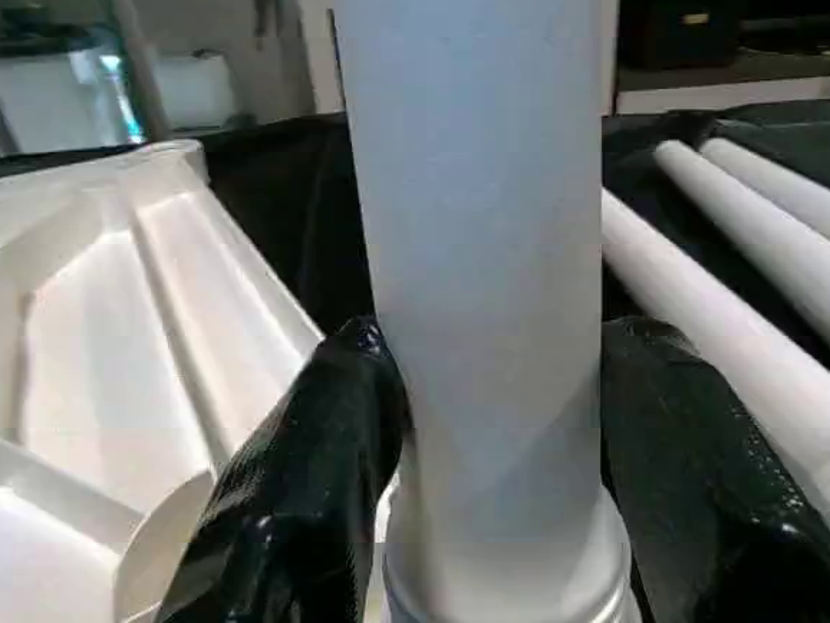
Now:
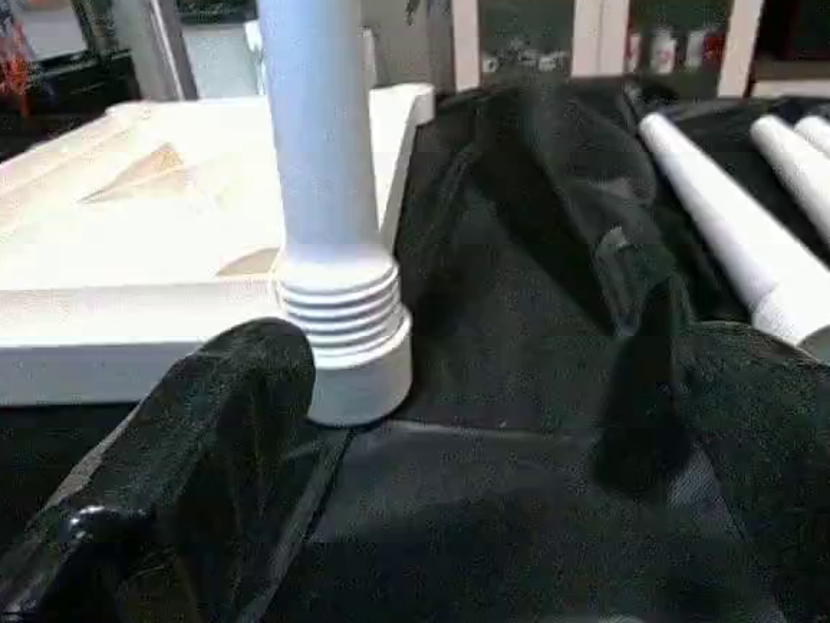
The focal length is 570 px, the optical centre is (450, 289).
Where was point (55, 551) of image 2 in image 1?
on the gripper
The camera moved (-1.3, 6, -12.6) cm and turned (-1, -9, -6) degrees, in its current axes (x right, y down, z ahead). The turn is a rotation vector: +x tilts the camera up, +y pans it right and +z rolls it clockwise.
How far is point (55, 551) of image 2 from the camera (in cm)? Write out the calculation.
Same point in image 1: it moves with the camera, so can't triangulate
Depth by eye ≈ 5.2 cm
